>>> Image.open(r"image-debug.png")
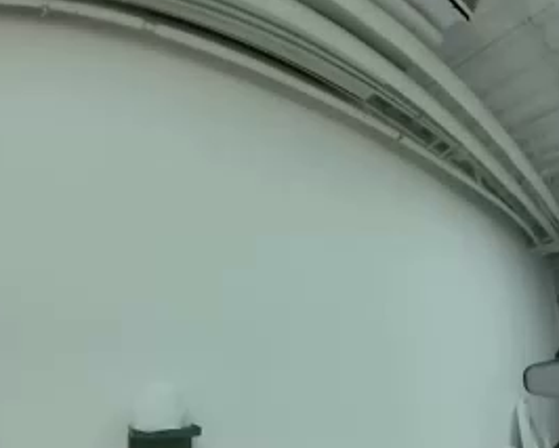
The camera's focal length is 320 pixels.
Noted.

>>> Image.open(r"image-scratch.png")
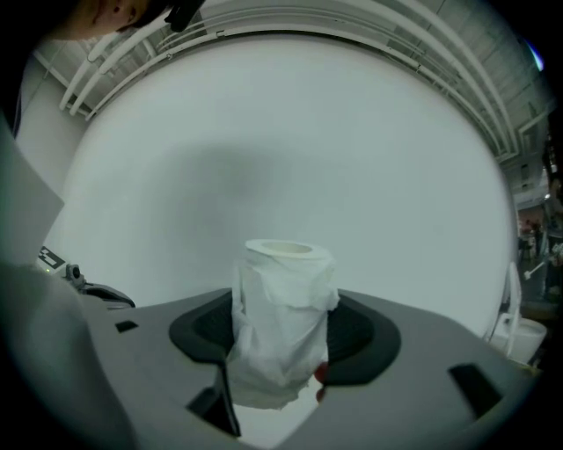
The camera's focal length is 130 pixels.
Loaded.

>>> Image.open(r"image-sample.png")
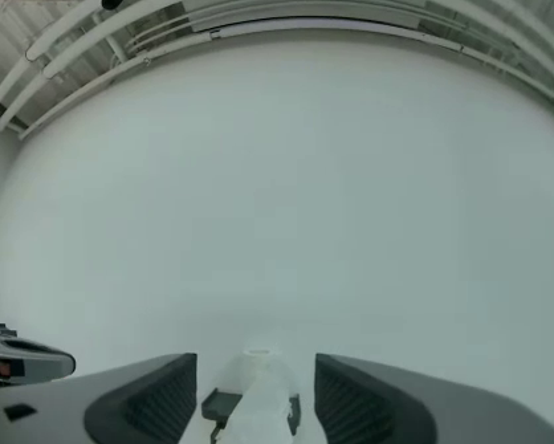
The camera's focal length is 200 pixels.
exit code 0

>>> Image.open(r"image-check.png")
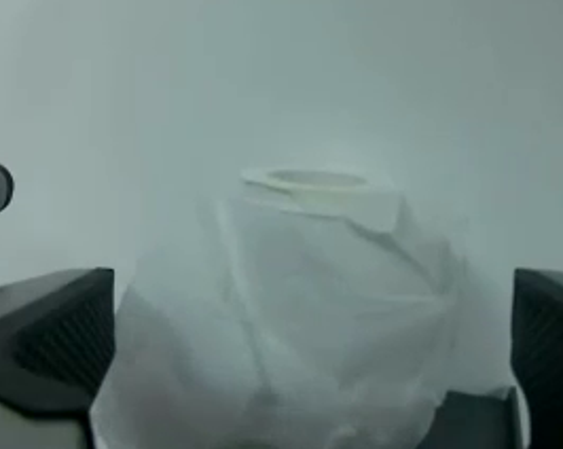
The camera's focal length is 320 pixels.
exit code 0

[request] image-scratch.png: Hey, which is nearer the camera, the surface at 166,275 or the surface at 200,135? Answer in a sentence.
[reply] It's the surface at 166,275.
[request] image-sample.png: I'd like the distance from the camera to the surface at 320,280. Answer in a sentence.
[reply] I'd say 39.2cm.
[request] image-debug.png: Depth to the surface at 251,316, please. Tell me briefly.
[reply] Maybe 91.3cm.
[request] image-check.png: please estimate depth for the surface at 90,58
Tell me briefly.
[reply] 26.2cm from the camera.
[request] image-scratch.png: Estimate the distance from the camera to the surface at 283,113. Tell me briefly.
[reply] 25.3cm, roughly.
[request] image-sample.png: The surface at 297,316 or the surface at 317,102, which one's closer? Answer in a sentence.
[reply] The surface at 297,316 is the nearer one.
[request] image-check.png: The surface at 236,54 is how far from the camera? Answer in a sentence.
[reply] Its depth is about 17.9cm.
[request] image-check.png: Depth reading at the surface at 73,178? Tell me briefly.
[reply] Close to 29.5cm.
